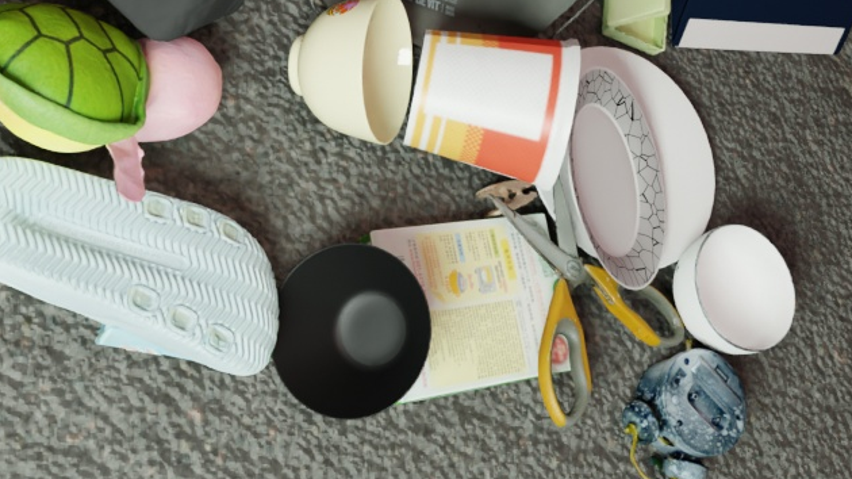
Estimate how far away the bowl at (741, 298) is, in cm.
110.0
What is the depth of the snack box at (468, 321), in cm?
98.7
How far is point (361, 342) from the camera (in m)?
0.88
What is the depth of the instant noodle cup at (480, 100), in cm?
99.7
